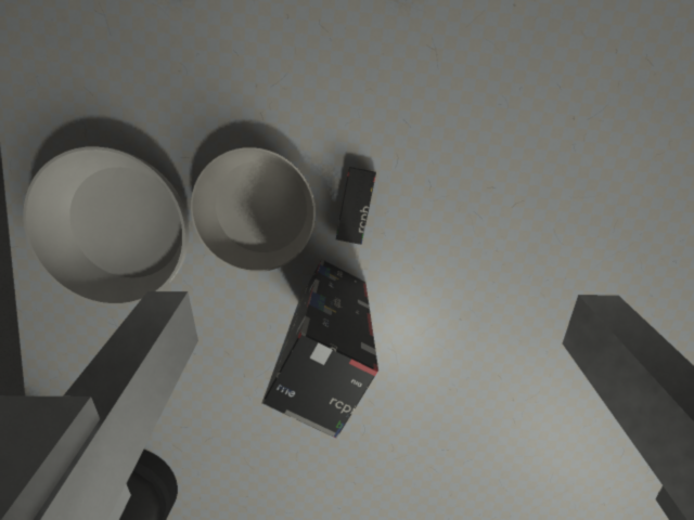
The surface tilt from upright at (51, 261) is 11°.
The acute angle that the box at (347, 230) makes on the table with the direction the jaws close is 80°.
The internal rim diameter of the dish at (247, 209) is 9.0 centimeters.
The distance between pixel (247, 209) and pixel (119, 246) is 11.1 centimeters.
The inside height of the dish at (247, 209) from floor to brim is 2.9 centimeters.
